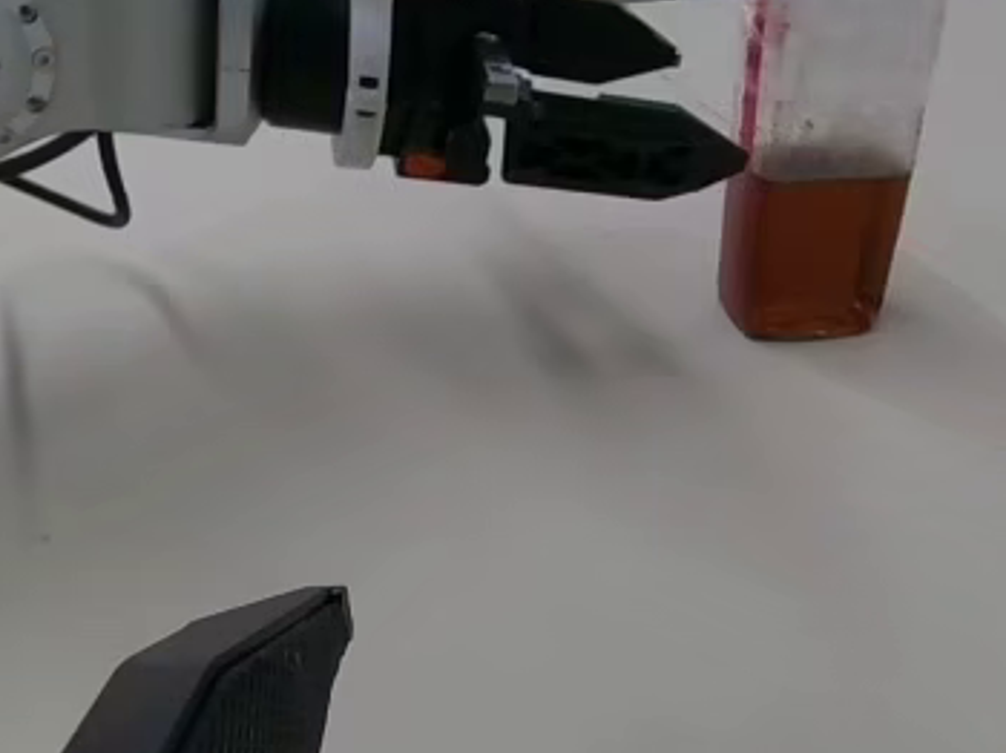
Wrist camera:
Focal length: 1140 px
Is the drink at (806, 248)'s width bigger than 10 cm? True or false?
False
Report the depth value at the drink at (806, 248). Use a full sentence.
The distance from the camera to the drink at (806, 248) is 37.1 cm.
